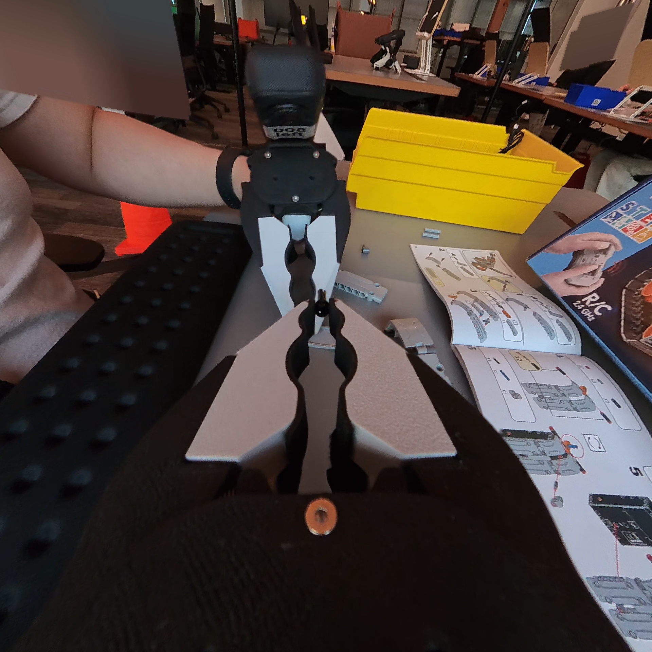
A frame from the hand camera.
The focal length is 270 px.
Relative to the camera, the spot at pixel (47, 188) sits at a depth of 73.6 in.
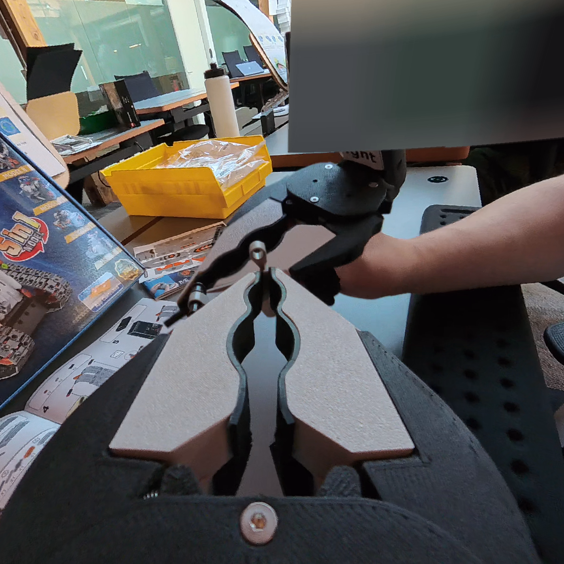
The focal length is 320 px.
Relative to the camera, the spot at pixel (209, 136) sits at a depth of 132.7 in.
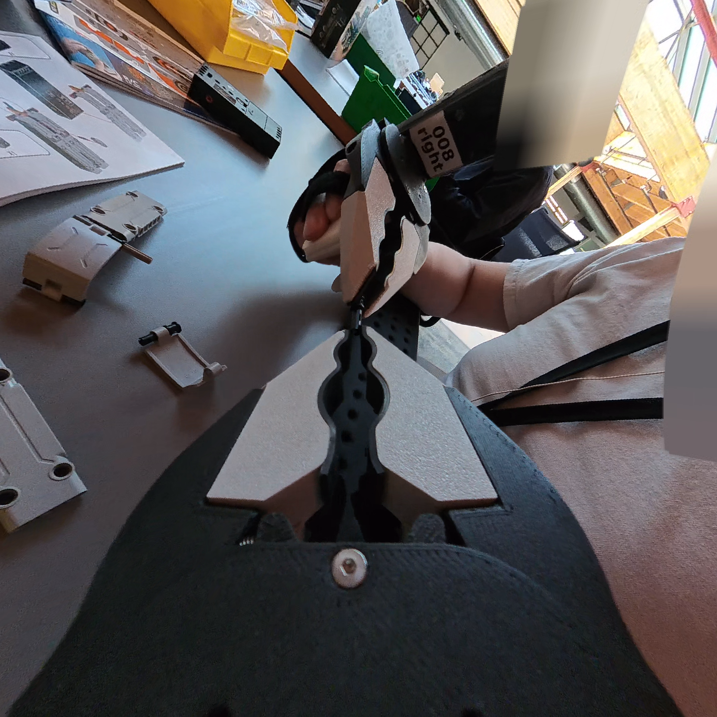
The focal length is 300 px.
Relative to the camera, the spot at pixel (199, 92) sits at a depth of 13.5 in.
